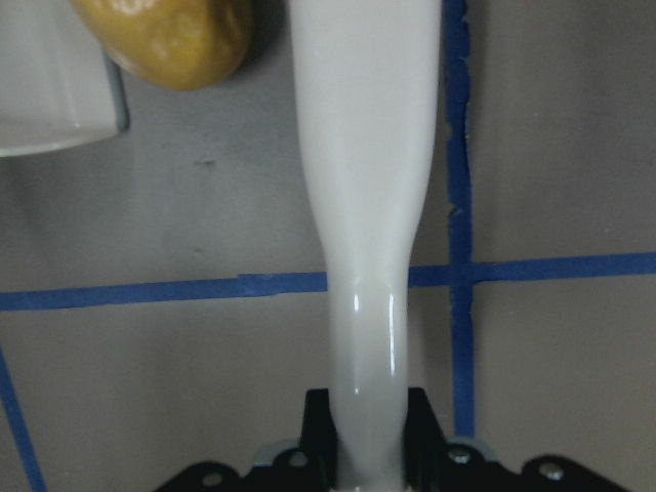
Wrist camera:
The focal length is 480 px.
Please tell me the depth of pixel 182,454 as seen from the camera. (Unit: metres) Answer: 0.254
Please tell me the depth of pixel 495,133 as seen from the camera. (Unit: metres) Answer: 0.193
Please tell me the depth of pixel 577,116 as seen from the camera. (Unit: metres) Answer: 0.189
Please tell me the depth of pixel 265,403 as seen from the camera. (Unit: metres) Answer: 0.240
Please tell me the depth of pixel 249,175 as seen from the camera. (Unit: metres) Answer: 0.206
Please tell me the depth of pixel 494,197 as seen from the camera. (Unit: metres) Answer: 0.201
